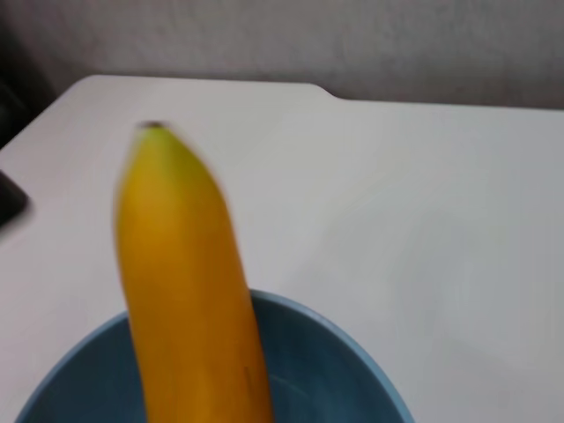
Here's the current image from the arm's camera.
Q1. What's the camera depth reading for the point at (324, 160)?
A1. 495 millimetres.

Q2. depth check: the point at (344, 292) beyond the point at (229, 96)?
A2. Nope.

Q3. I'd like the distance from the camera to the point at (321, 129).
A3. 529 millimetres.

